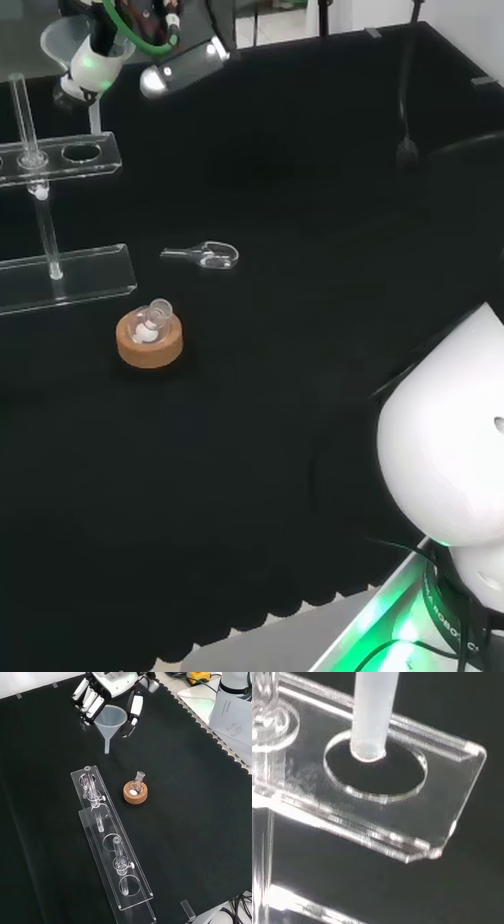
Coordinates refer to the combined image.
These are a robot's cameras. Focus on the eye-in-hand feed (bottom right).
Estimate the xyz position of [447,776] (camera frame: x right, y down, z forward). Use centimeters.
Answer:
(3.0, -0.9, 28.5)

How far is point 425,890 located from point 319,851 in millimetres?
85

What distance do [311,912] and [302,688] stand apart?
0.616 feet

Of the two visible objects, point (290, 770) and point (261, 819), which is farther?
point (261, 819)

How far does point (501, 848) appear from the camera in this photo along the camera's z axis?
51.8cm

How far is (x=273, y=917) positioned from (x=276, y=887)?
26mm

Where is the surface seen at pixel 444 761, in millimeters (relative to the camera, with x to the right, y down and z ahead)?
(30, -16, 292)

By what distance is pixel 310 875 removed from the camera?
0.471 metres

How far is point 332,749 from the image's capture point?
29.1 cm

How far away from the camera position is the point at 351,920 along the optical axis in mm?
447

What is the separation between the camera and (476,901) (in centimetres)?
47.5

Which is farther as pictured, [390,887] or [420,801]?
[390,887]

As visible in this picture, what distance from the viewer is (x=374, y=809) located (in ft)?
0.867

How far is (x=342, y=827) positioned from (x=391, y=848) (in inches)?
0.85

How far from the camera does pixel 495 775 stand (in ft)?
1.911

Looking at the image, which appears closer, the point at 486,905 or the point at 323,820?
the point at 323,820

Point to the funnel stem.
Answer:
(374, 692)

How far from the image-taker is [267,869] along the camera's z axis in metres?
0.362
